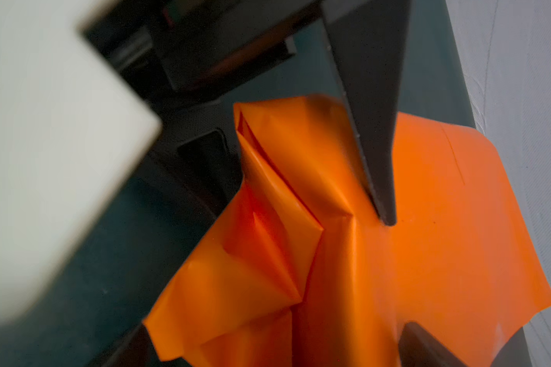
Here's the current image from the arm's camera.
Question: What's the depth to the wrapping paper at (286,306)? Tell me briefly.
Answer: 4 in from the camera.

